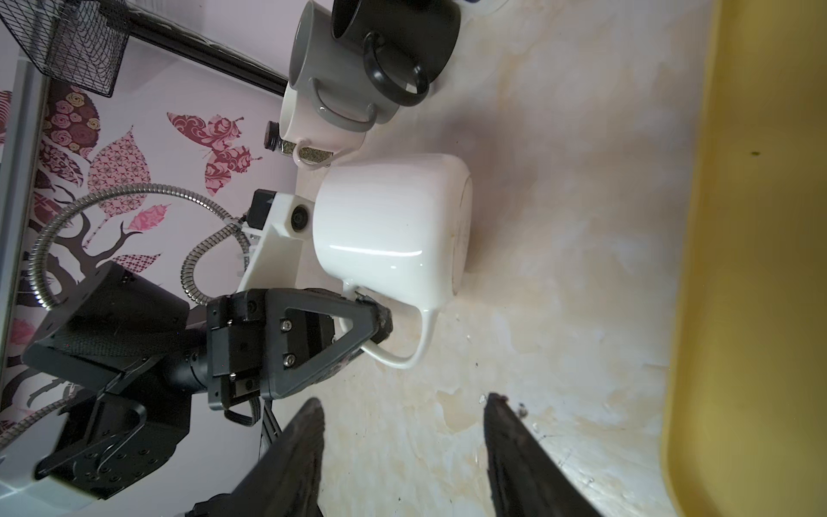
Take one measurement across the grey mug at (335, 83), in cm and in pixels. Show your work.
Actual size ≈ 13.6 cm
Edges: (296, 30), (369, 129)
Apparent size = √((369 - 296)² + (129 - 30)²) = 123 px
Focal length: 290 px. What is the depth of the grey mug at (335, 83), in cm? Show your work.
Depth = focal length × actual size / apparent size = 290 × 13.6 / 123 = 32.1 cm
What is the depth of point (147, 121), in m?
0.59
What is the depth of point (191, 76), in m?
0.64
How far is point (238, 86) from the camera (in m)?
0.69
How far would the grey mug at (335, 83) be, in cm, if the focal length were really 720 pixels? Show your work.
Depth = focal length × actual size / apparent size = 720 × 13.6 / 123 = 79.6 cm
